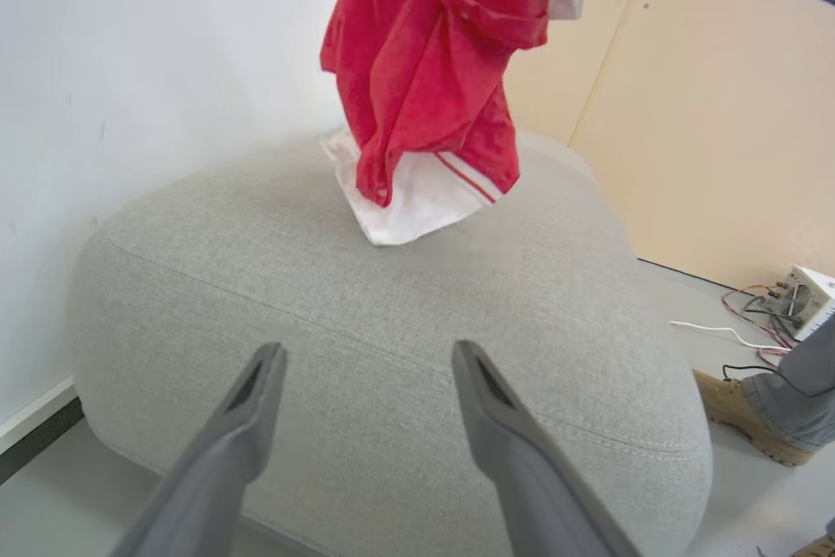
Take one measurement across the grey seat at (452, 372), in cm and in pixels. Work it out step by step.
Real span ≈ 52.4 cm
Opposite edges: (72, 371), (690, 374)
Span in pixels = √((690 - 72)² + (374 - 371)²) = 618 px
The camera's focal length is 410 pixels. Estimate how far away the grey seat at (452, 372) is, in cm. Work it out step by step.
Distance from the camera = focal length · real span / span in pixels = 410 · 52.4 / 618 = 34.8 cm
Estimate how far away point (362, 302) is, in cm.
30.1
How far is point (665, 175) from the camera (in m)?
1.37
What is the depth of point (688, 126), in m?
1.28
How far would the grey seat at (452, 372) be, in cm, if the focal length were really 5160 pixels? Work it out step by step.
Distance from the camera = focal length · real span / span in pixels = 5160 · 52.4 / 618 = 437.5 cm
